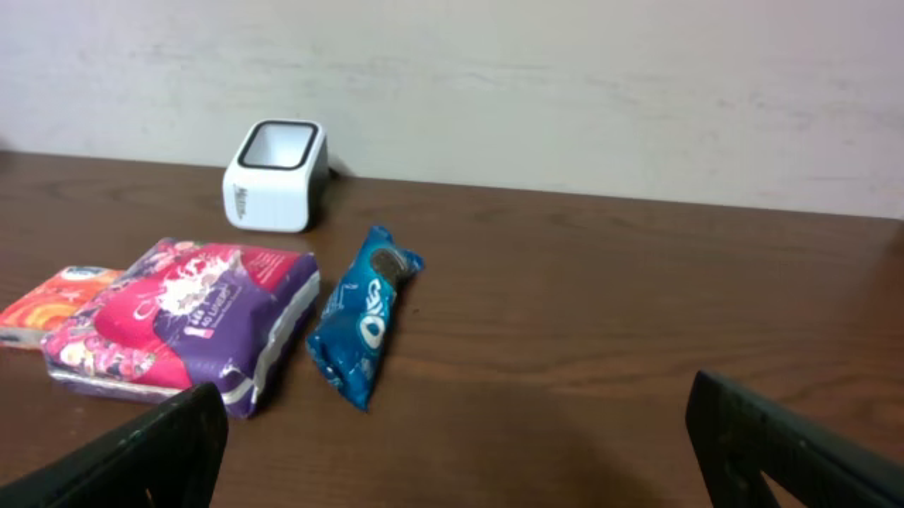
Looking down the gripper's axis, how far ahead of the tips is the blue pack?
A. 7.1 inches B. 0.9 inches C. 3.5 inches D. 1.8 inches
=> A
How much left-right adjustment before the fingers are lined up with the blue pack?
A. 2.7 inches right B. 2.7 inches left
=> B
